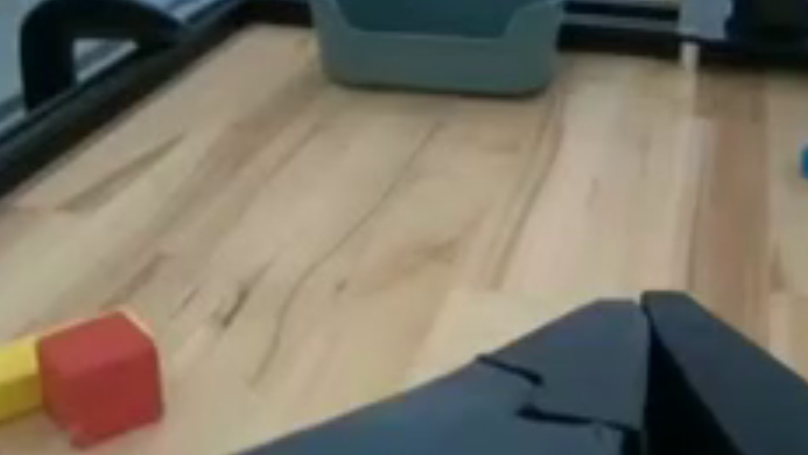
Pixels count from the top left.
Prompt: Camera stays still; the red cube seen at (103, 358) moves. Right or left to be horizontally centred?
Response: Right

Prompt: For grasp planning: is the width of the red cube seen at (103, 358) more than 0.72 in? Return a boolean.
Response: True

